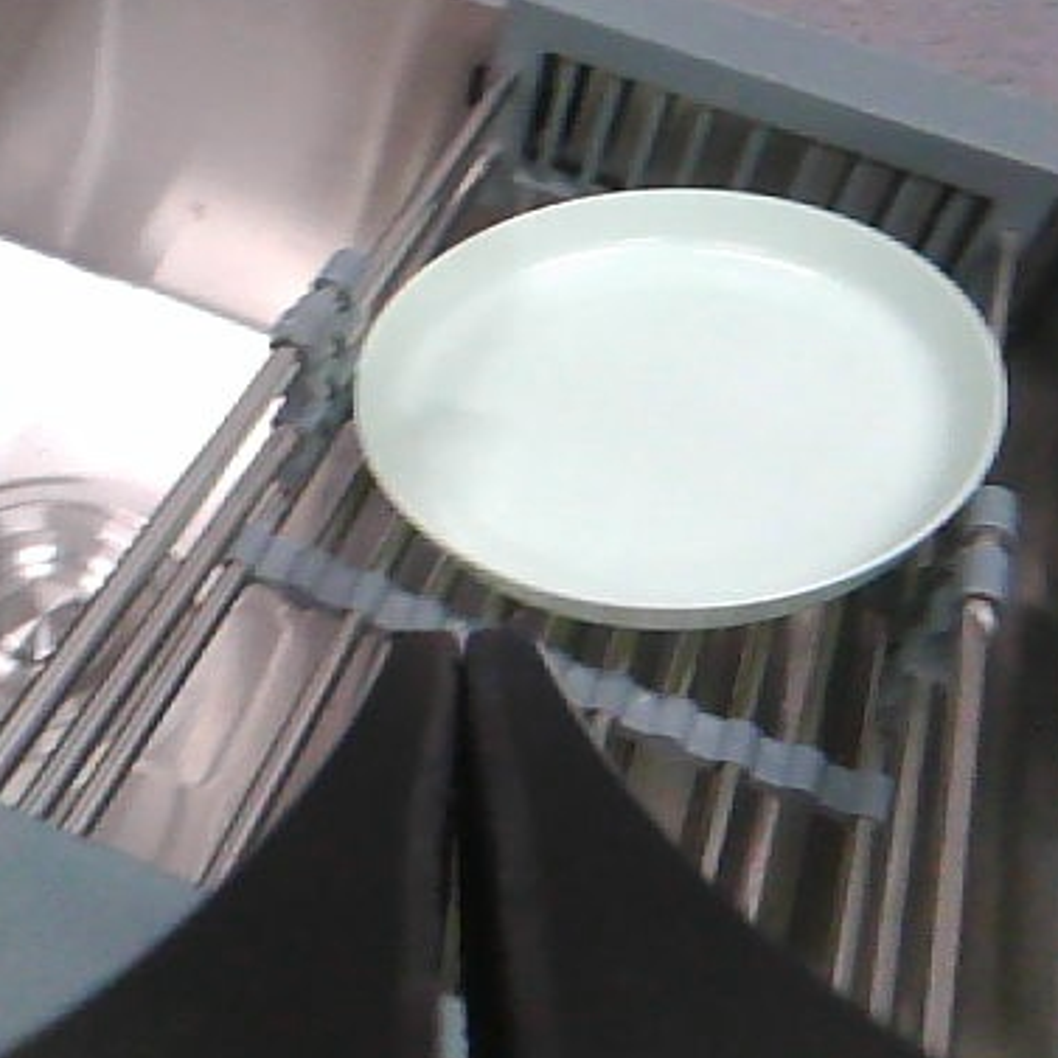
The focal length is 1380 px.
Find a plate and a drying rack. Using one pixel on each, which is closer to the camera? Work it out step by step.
Plate: at (680, 397), depth: about 40.4 cm
Drying rack: at (778, 750), depth: about 36.1 cm
Comparison: 36.1 < 40.4
Closer: drying rack
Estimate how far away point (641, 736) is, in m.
0.364
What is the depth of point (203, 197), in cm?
57.9
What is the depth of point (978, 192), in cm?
46.3
